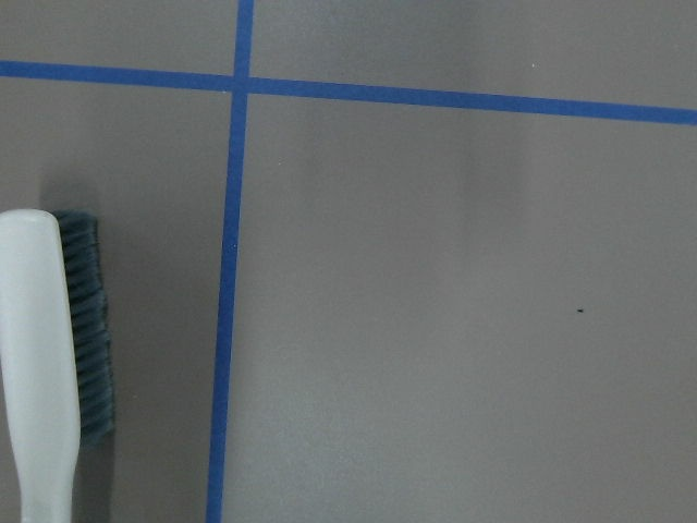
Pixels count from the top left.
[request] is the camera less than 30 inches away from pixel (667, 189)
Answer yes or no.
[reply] yes
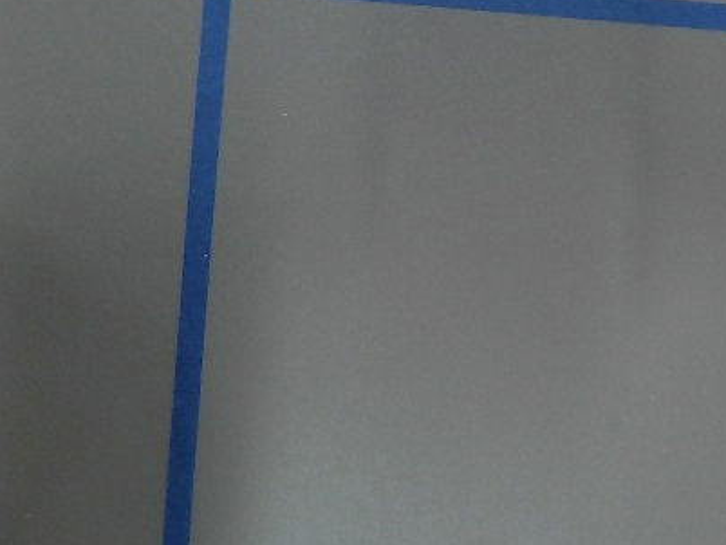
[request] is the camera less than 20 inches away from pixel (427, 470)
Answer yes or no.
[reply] yes
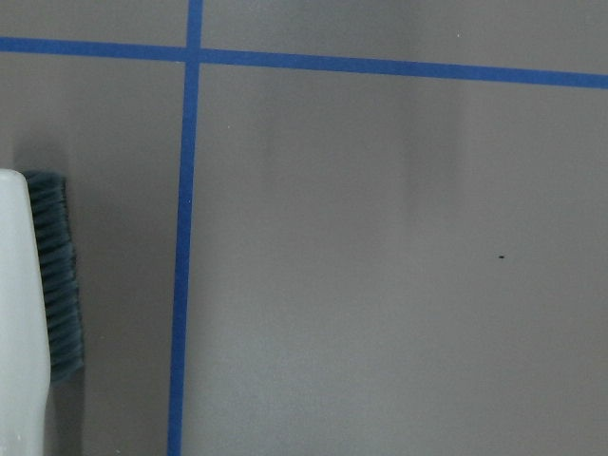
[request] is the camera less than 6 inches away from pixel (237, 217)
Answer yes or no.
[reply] no
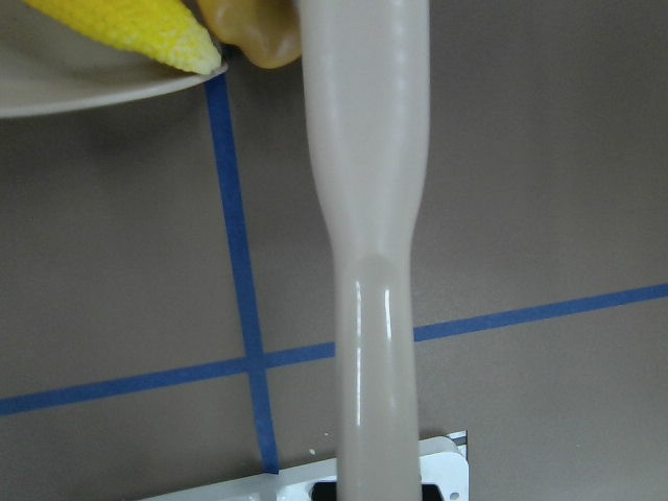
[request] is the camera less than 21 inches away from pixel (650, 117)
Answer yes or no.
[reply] yes
